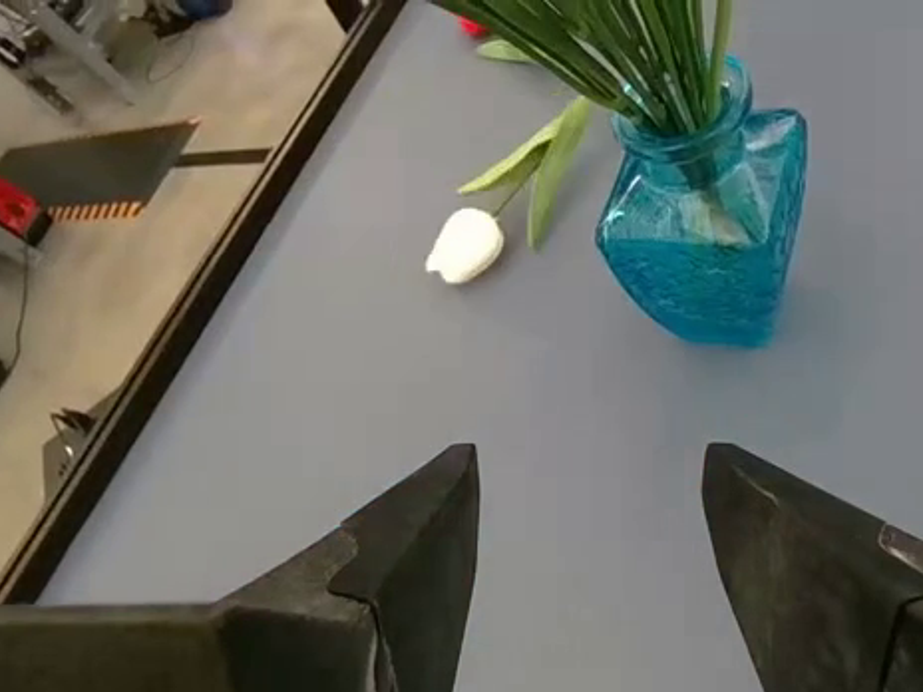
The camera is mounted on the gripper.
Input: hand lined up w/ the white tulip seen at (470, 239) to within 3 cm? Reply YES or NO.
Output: NO
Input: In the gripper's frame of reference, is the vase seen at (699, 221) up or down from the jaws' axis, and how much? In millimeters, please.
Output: Up: 26 mm
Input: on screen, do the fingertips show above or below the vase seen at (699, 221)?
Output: Below
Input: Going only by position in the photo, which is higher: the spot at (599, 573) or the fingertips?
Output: The fingertips
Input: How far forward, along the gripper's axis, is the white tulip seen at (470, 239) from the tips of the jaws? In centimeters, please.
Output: 29.3 cm
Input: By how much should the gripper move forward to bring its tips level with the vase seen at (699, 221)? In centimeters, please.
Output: 12.9 cm
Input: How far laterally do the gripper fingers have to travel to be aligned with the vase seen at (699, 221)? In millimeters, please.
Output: Right: 47 mm
